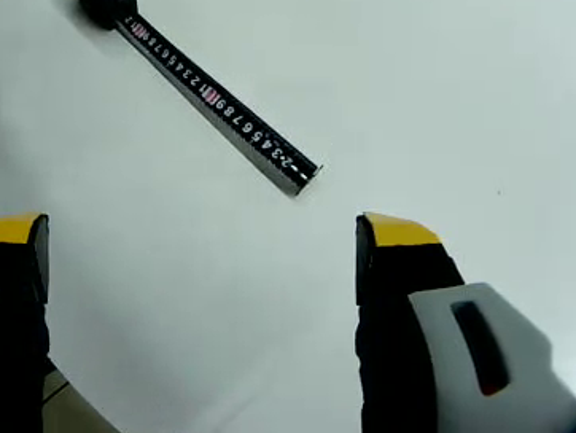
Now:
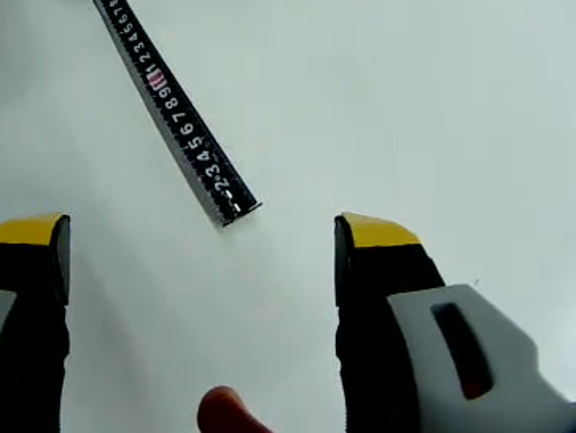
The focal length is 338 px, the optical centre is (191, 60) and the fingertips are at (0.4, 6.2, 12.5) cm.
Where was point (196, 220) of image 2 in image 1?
[269, 196]
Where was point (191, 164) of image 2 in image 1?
[260, 153]
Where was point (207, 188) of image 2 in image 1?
[278, 168]
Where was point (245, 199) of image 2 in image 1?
[308, 167]
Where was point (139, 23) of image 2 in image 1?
[181, 53]
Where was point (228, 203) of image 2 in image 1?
[297, 174]
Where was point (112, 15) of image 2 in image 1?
[154, 52]
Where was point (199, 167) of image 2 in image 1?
[267, 154]
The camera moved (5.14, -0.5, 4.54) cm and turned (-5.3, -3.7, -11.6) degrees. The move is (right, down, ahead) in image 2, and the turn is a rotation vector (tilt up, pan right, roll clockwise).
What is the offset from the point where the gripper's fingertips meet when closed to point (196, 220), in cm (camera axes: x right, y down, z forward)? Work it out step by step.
In image 1: (269, 196)
Lens distortion: too large to triangulate
Depth by eye ≈ 18.4 cm
Right of the camera ≈ 0.3 cm
Down from the camera ≈ 9.4 cm
Offset = (right, down, depth) - fingertips = (0.3, 9.4, 18.4) - (0.4, 6.2, 12.5) = (-0.1, 3.2, 5.9) cm
Between the fingers? no
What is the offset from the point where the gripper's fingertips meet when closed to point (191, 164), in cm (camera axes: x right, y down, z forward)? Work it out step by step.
In image 1: (260, 153)
Lens distortion: small
With the camera's turn undone = (260, 153) rotated by (5.3, 3.7, 11.6) degrees = (264, 135)
Shift in x = 264 - 191 = 73 px
Pixels from centre = 264 - 191 = 73 px
Depth = (focal length * move right - pixels from centre * move ahead) / shift = (338 * 5.14 - 73 * 4.54) / 73 = (1737.32 - 331.42) / 73 = 1405.9 / 73 = 19.3 cm
Right of the camera ≈ 0.0 cm
Down from the camera ≈ 6.1 cm
Offset = (right, down, depth) - fingertips = (0.0, 6.1, 19.3) - (0.4, 6.2, 12.5) = (-0.4, -0.1, 6.8) cm
Between the fingers? no
